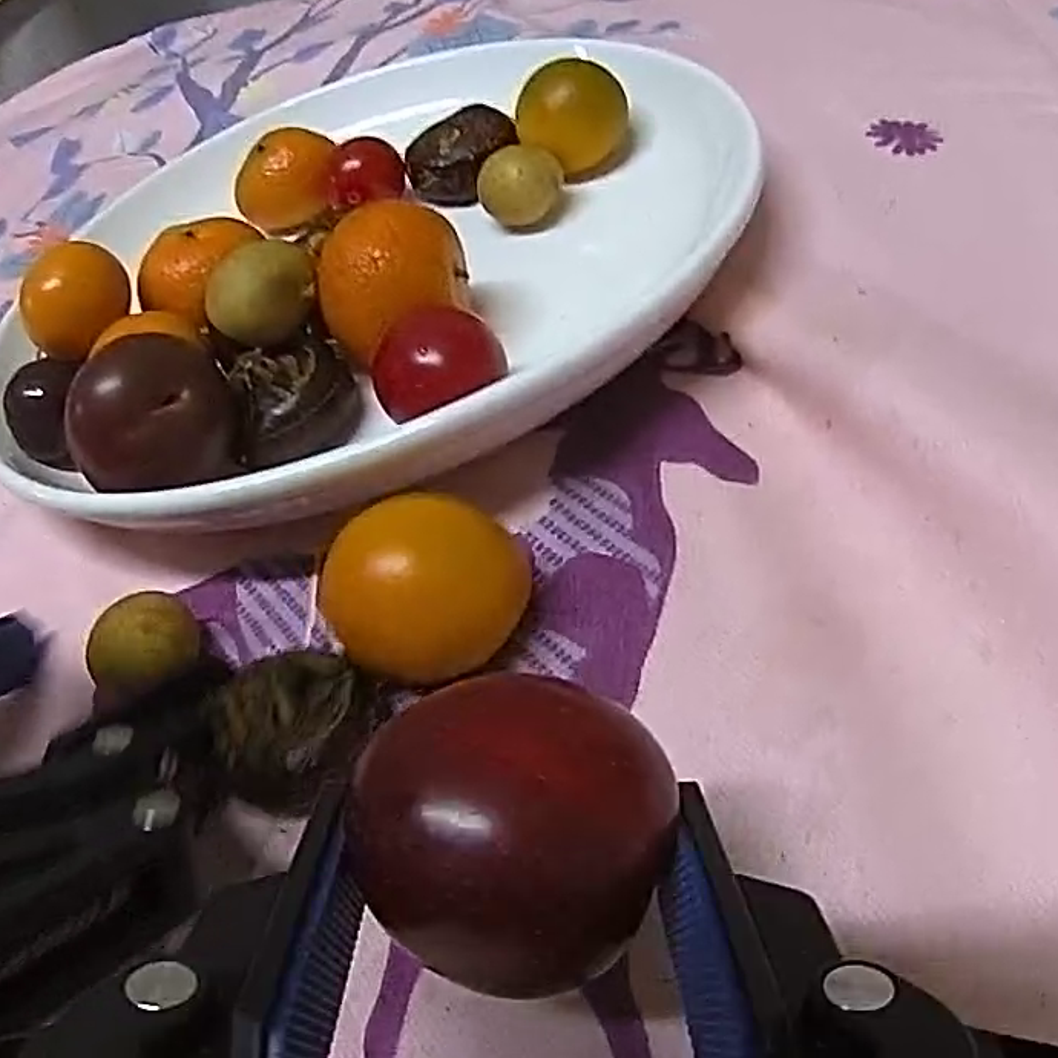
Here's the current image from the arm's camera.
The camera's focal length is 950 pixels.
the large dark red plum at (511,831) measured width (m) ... 0.038
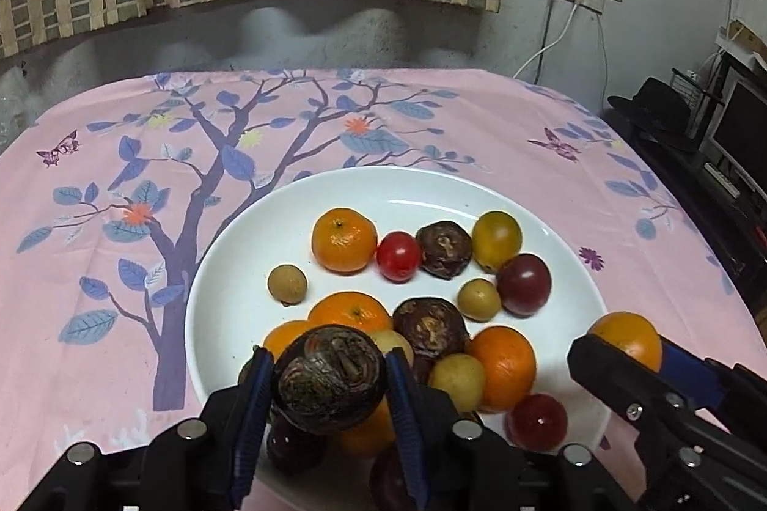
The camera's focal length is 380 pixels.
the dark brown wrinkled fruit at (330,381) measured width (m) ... 0.037
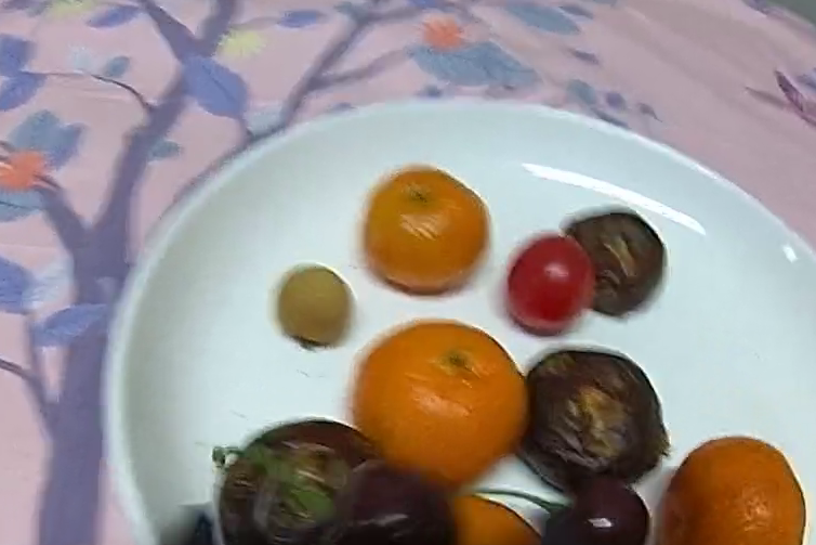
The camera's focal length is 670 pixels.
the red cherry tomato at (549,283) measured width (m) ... 0.033
